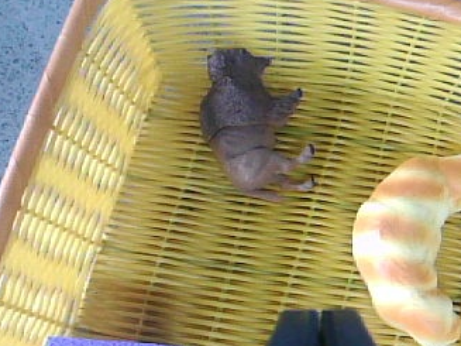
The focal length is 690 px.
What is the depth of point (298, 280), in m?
0.399
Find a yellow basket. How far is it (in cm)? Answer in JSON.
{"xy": [120, 235], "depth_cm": 40.0}
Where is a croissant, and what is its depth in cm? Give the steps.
Location: (396, 239)
Endpoints: (392, 325), (444, 158)
Size in pixels = sqrt((444 - 392)**2 + (325 - 158)**2) = 175 px
Physical size ~ 9.8 cm
Distance = focal length * physical size / size in pixels = 690 * 9.8 / 175 = 38.6 cm
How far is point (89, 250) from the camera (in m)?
0.389
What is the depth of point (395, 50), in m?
0.414
